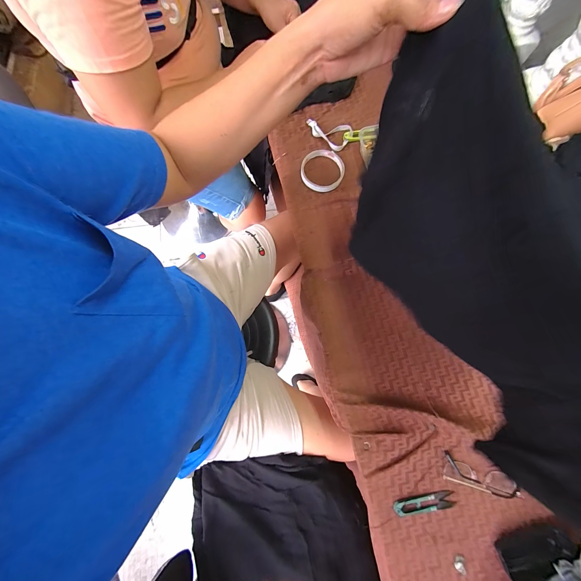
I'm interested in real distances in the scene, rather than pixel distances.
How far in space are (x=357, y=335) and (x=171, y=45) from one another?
0.637 meters

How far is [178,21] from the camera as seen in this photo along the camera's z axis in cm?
43.4

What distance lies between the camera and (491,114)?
216 mm

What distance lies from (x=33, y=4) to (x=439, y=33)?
1.627ft

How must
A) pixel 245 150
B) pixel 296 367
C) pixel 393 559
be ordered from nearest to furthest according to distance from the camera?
pixel 245 150 < pixel 393 559 < pixel 296 367

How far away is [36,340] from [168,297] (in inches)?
4.84

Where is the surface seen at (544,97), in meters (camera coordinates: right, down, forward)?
(0.540, -0.410, 0.528)

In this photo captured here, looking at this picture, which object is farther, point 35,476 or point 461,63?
point 461,63

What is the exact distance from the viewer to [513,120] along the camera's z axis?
214 millimetres

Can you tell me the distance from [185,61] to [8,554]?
0.716m

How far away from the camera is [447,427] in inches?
16.54

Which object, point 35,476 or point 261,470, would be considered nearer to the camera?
point 35,476

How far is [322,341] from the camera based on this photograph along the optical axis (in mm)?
465

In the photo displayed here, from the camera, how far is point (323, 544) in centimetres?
46.7

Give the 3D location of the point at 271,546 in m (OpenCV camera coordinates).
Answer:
(-0.036, 0.476, 0.463)

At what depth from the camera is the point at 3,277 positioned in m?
0.178

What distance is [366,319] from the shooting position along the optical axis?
0.467 meters

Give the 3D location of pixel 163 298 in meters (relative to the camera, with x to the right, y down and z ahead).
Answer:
(-0.147, 0.010, 0.289)

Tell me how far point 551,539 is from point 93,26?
39.96 inches

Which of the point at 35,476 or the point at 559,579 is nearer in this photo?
the point at 35,476

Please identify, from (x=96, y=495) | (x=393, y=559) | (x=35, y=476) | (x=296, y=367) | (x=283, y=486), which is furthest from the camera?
(x=296, y=367)

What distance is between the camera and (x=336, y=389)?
44.9 centimetres

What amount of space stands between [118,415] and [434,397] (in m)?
0.467
